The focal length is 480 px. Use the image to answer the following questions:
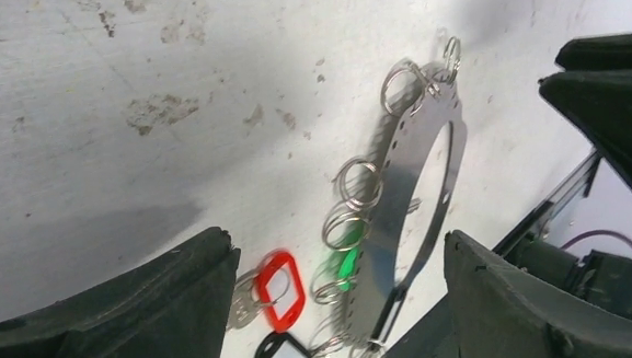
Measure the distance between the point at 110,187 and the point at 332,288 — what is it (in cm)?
14.2

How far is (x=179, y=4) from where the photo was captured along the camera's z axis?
0.425ft

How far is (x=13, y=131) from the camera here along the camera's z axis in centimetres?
11.3

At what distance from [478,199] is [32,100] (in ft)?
1.050

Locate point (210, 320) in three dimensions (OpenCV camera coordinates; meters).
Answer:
(-0.027, 0.036, 0.124)

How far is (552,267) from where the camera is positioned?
18.40 inches

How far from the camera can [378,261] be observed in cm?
27.1

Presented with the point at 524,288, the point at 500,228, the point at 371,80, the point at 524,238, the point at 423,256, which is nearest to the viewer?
the point at 524,288

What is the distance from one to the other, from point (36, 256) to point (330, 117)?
0.113m

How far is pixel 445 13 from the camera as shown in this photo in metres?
0.229

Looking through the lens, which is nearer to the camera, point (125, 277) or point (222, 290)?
point (125, 277)

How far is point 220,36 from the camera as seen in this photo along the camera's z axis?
0.468ft

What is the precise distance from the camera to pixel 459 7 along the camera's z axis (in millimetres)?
236

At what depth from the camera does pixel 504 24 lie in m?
0.282

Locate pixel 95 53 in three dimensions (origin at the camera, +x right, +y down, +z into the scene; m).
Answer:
(-0.053, -0.031, 0.119)

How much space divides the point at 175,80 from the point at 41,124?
36 millimetres

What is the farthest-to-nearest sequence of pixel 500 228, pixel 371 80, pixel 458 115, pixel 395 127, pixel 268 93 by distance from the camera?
pixel 500 228
pixel 458 115
pixel 395 127
pixel 371 80
pixel 268 93

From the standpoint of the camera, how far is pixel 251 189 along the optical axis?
0.177 meters

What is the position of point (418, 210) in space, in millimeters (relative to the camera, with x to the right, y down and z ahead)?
(65, 20, 293)

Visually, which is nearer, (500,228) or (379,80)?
(379,80)

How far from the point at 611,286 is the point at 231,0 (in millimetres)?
438

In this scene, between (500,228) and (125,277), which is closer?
(125,277)

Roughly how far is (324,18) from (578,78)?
111mm
